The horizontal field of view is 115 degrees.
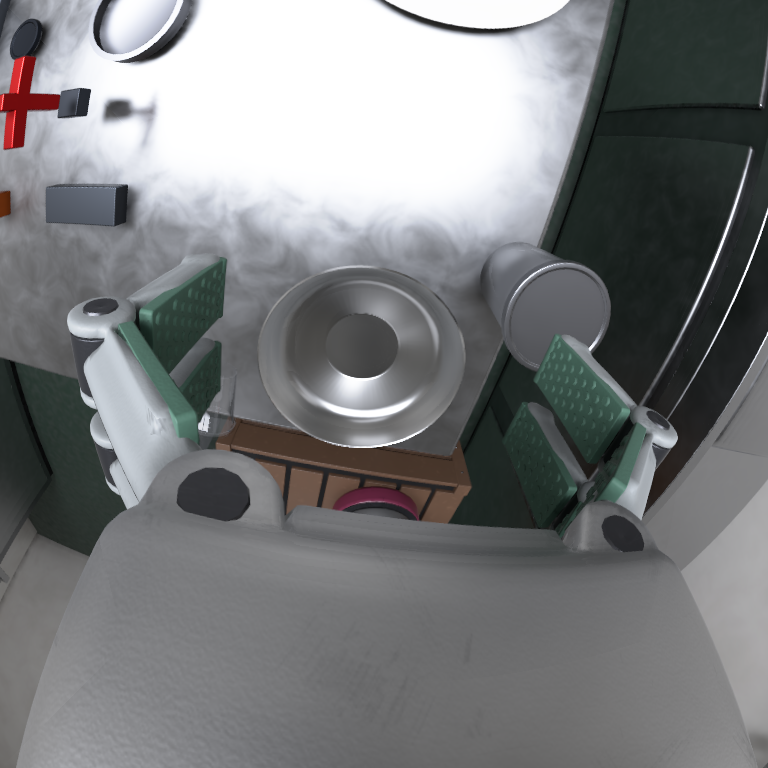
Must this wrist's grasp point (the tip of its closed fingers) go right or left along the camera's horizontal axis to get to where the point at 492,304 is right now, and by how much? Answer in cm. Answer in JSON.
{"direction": "right", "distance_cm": 11.4}

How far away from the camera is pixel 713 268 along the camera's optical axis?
1.797 ft

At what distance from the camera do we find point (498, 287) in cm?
36.1

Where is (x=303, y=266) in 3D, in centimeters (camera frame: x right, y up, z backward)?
(-9.4, 13.7, -42.3)

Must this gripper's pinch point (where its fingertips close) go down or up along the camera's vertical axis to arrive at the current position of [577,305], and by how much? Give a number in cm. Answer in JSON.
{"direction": "up", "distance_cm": 6.5}

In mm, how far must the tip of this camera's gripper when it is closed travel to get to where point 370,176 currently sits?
324

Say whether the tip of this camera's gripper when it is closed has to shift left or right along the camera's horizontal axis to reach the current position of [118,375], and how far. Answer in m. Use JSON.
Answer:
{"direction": "left", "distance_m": 0.045}

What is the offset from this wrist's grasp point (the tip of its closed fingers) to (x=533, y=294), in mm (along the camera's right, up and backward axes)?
(133, 71, -185)

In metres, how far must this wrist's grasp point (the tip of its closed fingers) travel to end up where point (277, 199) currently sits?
0.34

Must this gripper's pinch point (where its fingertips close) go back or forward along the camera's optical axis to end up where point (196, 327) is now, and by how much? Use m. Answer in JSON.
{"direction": "back", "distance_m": 0.033}

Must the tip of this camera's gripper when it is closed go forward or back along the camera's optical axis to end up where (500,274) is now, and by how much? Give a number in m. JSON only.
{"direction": "forward", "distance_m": 0.236}

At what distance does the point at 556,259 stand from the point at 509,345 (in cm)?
9.6

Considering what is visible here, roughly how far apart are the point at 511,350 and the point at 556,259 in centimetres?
9.9

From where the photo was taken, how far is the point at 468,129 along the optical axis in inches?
13.40

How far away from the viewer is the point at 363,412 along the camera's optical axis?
0.51 metres

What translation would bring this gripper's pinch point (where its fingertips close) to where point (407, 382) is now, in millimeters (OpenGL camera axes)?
(31, -6, -366)

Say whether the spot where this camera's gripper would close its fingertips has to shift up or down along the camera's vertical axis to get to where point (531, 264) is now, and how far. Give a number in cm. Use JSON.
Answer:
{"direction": "up", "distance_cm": 10.3}

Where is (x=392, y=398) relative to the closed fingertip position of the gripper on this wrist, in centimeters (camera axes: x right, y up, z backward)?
(1.1, -2.7, -37.7)

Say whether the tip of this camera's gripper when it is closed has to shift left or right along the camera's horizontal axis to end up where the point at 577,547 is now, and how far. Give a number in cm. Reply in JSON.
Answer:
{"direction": "right", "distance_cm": 2.7}

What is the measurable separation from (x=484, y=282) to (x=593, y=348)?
0.14 meters
